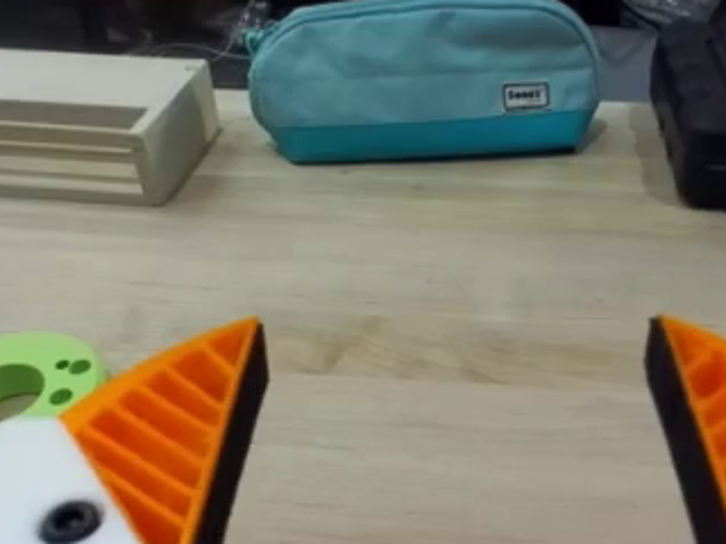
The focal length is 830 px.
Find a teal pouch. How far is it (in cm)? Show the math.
Pixel: (425, 75)
Edge pixels: (249, 84), (596, 66)
Size in pixels = √((596 - 249)² + (84 - 66)²) = 347 px
True size ≈ 23.4 cm
Distance from the camera = focal length · true size / size in pixels = 830 · 23.4 / 347 = 56.0 cm
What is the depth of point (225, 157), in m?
0.58
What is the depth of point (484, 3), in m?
0.55
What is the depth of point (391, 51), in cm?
54.4
